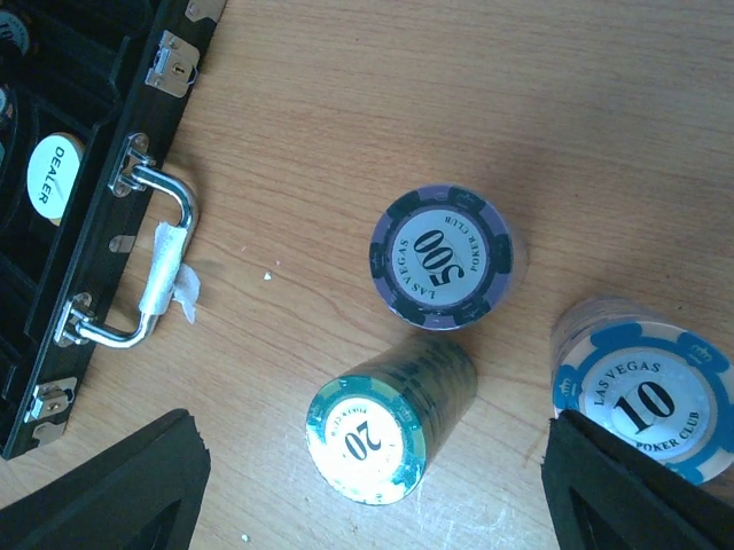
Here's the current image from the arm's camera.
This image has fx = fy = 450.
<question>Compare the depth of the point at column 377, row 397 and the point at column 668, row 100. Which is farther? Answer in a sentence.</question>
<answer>The point at column 668, row 100 is the farther one.</answer>
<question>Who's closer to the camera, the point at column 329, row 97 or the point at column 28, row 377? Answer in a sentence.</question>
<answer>The point at column 329, row 97 is closer to the camera.</answer>
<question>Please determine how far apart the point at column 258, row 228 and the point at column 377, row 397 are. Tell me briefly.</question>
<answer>Best guess: 128 millimetres.</answer>
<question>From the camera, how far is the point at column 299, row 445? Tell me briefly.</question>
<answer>About 223 millimetres.</answer>
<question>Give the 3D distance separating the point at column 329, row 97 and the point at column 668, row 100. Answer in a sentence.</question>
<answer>It's about 137 millimetres.</answer>
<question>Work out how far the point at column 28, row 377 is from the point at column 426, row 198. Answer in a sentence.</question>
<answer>I'd say 264 millimetres.</answer>
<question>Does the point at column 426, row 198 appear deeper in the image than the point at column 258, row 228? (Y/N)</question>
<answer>N</answer>
